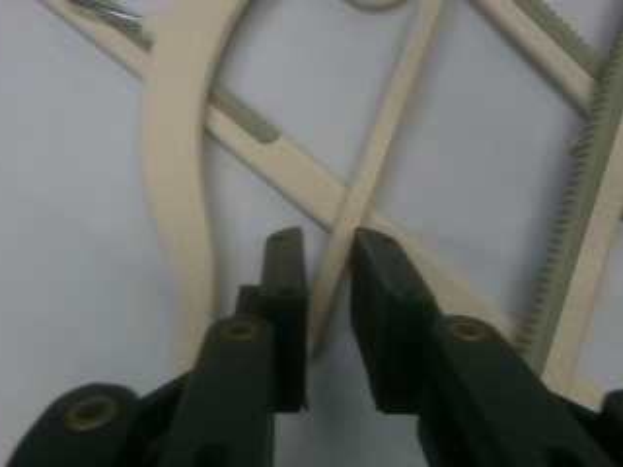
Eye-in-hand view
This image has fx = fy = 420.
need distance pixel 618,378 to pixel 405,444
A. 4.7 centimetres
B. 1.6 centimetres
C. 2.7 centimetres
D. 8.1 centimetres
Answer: A
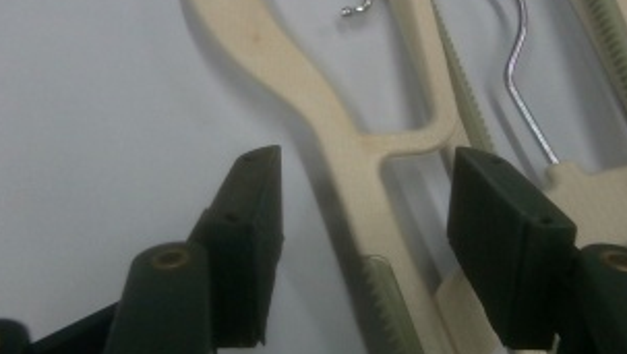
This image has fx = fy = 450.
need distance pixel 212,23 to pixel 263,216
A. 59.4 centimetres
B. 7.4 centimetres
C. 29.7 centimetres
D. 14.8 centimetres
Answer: B
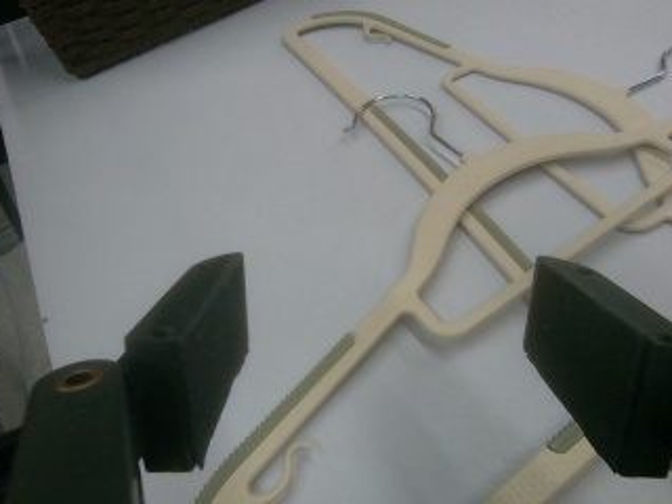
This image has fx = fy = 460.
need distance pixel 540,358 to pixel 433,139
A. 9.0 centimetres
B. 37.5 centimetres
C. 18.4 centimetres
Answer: C
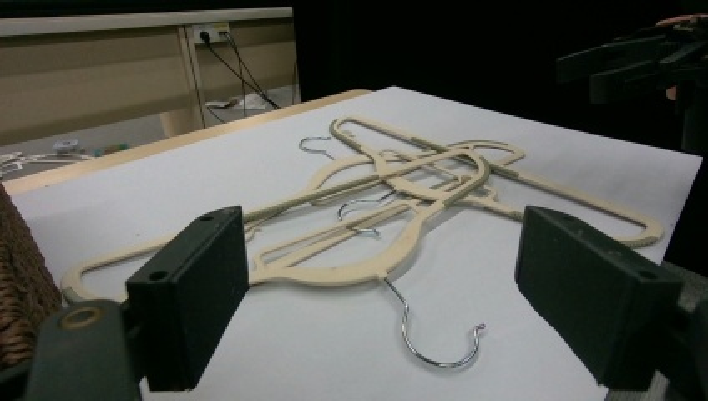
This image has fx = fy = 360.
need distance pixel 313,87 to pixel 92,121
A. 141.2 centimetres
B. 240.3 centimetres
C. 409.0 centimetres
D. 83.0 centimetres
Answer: D
